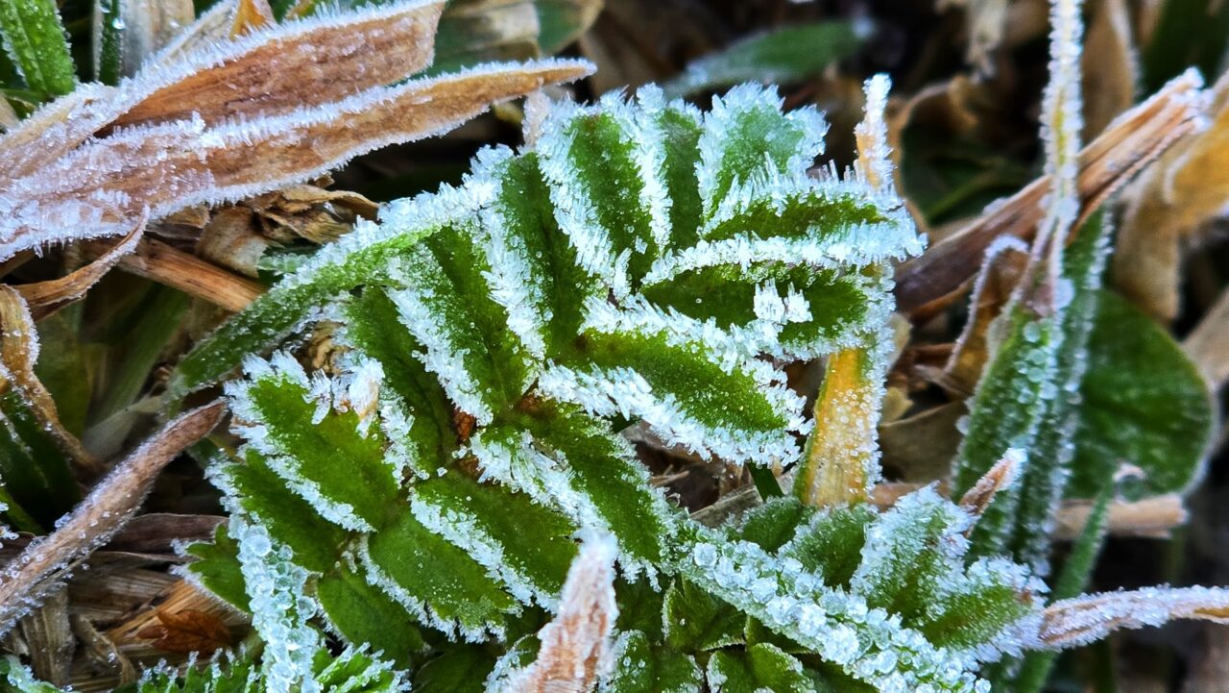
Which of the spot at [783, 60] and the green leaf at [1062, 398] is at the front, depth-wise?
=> green leaf at [1062, 398]
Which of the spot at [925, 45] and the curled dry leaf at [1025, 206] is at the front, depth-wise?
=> curled dry leaf at [1025, 206]
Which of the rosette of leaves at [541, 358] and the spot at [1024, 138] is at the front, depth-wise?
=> rosette of leaves at [541, 358]
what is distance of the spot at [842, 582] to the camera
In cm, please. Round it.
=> 8
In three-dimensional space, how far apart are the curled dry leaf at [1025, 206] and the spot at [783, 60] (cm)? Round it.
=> 3
